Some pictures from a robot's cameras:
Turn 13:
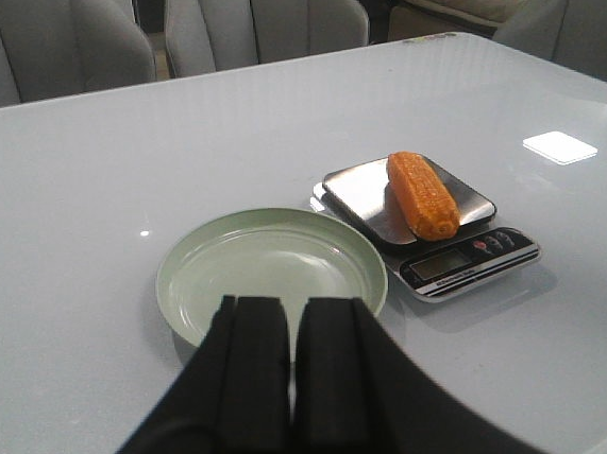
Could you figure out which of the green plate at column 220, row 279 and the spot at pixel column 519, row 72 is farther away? the spot at pixel column 519, row 72
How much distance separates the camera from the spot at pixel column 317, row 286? 0.476 m
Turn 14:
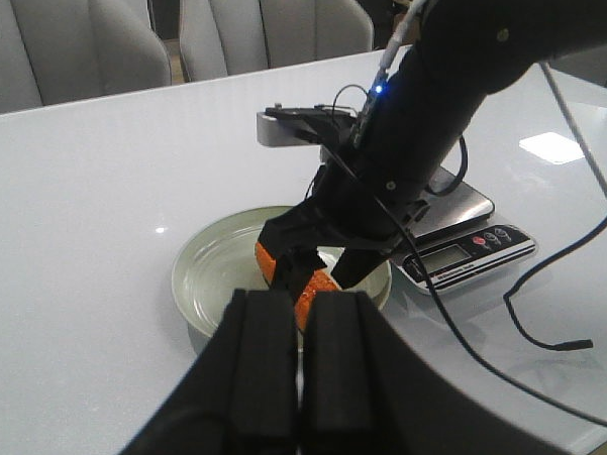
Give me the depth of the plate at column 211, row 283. 0.465 m
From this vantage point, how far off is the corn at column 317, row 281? 0.398 m
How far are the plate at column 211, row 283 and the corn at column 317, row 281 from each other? 0.119 m
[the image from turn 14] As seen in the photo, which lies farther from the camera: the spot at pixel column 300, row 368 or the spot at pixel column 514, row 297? the spot at pixel column 514, row 297
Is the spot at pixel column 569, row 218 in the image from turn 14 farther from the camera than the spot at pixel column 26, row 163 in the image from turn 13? no
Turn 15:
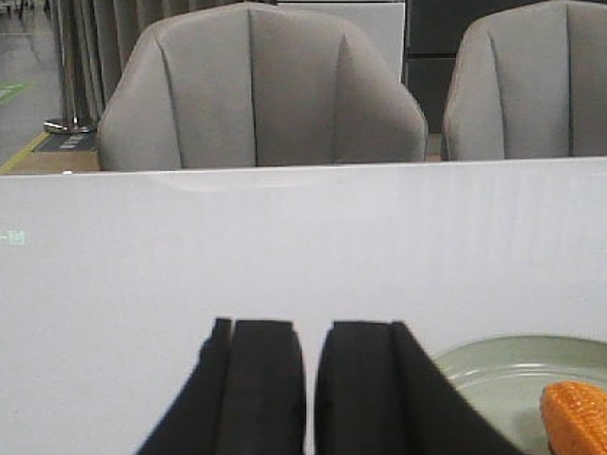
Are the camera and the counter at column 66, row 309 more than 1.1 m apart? no
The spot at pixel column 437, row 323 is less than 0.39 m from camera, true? no
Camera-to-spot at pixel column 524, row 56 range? 1.182 m
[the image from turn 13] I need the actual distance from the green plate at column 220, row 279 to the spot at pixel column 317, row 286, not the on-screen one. 0.089 m
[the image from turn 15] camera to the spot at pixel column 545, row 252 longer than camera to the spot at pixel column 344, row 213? no
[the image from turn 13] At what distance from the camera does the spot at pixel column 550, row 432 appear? 0.372 m
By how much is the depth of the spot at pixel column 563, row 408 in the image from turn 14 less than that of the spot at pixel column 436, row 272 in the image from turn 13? 0.091 m
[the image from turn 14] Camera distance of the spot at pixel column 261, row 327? 0.096 m
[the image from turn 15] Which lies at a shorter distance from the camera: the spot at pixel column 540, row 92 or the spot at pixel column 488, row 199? the spot at pixel column 488, row 199
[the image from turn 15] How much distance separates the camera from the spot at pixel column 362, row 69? 1.120 m
